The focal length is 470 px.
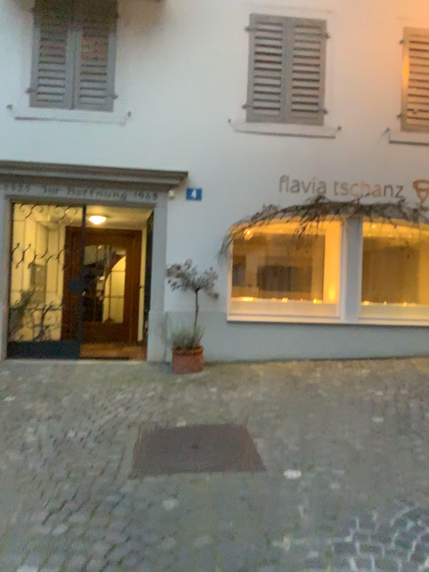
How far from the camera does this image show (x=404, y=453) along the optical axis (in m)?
3.25

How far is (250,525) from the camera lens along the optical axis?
2.36 meters

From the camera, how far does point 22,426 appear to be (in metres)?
3.78

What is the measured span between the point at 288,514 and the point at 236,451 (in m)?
0.87

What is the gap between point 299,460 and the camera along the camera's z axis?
313 centimetres

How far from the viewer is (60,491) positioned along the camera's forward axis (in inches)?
108

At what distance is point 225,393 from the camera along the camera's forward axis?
15.5 feet

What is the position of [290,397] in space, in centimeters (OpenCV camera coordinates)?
(74, 114, 455)

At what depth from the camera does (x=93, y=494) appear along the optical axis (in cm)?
269

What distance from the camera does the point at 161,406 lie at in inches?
170

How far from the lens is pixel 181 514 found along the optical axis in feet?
8.07

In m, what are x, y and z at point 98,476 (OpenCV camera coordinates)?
(-0.71, 1.21, 2.92)

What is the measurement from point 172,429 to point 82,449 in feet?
2.36

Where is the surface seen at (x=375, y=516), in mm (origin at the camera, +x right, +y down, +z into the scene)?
(836, 1222, 2439)
